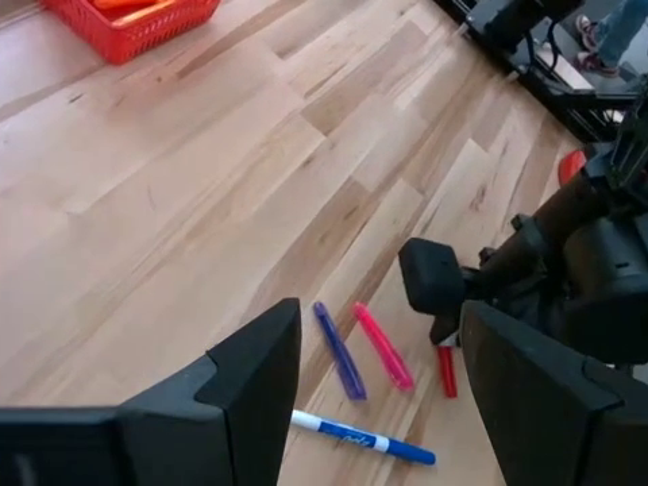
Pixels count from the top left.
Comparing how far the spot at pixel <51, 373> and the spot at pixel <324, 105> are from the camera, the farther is the spot at pixel <324, 105>.
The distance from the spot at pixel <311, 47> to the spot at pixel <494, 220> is 30.0 cm.
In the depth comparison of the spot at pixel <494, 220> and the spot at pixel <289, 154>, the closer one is the spot at pixel <289, 154>.
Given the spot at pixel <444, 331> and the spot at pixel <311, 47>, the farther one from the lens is the spot at pixel <311, 47>.
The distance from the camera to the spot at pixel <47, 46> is 37.4 cm.
